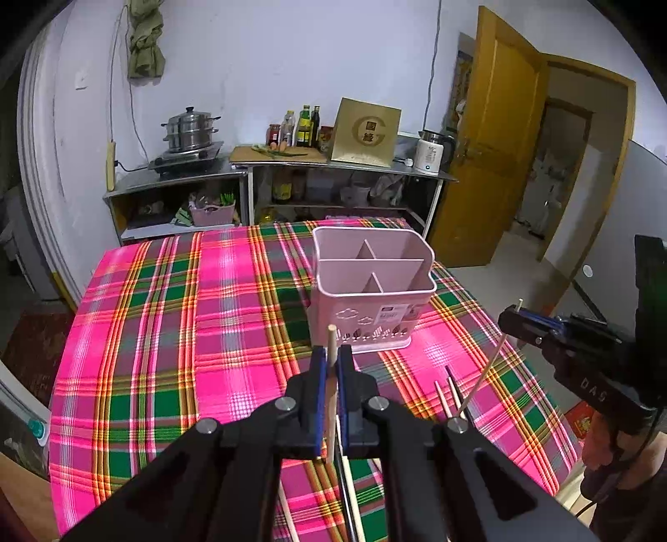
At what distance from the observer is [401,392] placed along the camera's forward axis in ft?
0.987

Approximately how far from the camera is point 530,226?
292.3cm

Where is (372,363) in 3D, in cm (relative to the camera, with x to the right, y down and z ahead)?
(5.7, 10.4, 33.2)

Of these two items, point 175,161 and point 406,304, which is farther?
point 175,161

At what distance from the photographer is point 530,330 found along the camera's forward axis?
140mm

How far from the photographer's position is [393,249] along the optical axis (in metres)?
0.354

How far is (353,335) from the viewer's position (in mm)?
332

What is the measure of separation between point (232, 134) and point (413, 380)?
1.510 m

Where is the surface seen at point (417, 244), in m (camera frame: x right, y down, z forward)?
(0.119, -0.057, 0.333)

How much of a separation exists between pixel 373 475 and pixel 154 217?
4.520ft

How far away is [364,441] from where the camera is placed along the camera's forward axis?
0.066 metres

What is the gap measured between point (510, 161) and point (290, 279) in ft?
6.000

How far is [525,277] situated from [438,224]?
133.4cm

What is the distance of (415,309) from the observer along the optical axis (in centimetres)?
31.0

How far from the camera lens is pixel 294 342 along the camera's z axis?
0.346 meters

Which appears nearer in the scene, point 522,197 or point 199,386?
point 199,386

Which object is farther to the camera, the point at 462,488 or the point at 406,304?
the point at 406,304
